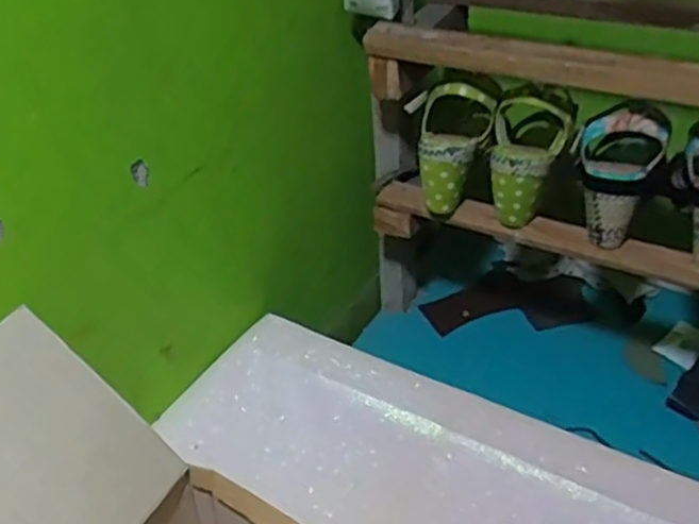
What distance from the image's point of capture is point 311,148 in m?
0.941

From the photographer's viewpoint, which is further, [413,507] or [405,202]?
[405,202]

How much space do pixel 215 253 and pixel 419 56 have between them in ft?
0.985

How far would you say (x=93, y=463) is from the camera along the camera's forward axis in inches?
22.40

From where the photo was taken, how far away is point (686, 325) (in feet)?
3.501

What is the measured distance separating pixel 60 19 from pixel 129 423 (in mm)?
317

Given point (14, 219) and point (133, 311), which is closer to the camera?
point (14, 219)

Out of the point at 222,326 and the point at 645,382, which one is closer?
the point at 222,326

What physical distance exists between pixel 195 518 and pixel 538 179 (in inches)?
19.12

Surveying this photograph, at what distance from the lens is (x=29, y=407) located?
1.846ft

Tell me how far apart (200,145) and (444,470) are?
1.293 feet

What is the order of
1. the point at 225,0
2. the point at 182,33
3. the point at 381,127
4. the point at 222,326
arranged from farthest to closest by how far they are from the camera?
the point at 381,127 > the point at 222,326 > the point at 225,0 > the point at 182,33

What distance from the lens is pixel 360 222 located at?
1044 mm

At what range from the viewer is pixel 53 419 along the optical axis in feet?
1.860

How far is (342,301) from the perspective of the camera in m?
1.070

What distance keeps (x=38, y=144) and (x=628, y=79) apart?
1.731 feet

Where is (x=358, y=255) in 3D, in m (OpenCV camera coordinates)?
(0.011, -0.009, 1.062)

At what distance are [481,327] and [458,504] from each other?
1.380 ft

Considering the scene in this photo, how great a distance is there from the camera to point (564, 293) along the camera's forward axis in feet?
3.859

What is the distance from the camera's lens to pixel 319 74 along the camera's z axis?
2.986 feet

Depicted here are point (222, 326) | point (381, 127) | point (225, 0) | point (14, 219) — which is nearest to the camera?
point (14, 219)

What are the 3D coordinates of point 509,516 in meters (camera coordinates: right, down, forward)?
(0.145, 0.231, 0.686)

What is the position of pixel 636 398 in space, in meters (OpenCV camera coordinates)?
(0.365, 0.174, 0.980)
